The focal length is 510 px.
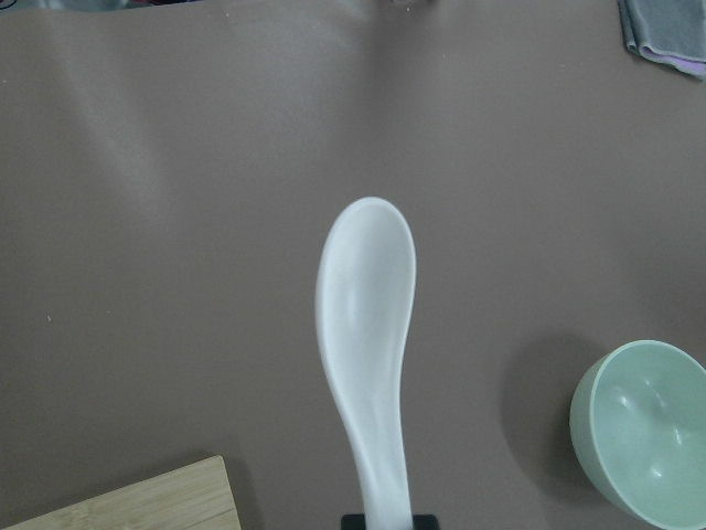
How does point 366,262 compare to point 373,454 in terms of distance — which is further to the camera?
point 366,262

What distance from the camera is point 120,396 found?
33.9cm

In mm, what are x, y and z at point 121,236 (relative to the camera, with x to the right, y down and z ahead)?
(-169, -23, 374)

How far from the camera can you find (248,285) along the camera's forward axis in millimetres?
387

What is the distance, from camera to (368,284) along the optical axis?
7.13 inches

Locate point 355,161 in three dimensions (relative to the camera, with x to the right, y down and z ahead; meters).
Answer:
(0.002, -0.093, 0.449)

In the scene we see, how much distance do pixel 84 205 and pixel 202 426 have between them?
18.1 centimetres

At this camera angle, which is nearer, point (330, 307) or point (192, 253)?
point (330, 307)

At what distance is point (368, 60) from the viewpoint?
0.492 meters

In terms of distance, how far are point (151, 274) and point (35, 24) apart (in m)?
0.233

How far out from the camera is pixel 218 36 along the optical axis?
45.4cm

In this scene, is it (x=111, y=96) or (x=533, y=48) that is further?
(x=533, y=48)

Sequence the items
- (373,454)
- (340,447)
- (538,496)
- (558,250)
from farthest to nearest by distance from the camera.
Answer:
1. (558,250)
2. (538,496)
3. (340,447)
4. (373,454)

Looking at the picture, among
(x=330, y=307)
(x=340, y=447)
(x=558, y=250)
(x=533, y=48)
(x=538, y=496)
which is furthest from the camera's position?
(x=533, y=48)

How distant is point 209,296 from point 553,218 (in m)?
0.322

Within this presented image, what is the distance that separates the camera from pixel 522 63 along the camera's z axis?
54.7cm

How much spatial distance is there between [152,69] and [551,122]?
1.261 ft

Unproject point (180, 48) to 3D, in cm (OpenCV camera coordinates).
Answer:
(-14.9, -18.9, 43.9)

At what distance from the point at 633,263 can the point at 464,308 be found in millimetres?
192

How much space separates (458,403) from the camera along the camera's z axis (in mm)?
400

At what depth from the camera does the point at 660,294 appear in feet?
1.609

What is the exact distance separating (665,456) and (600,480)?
8.8cm

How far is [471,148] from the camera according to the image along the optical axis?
489 mm
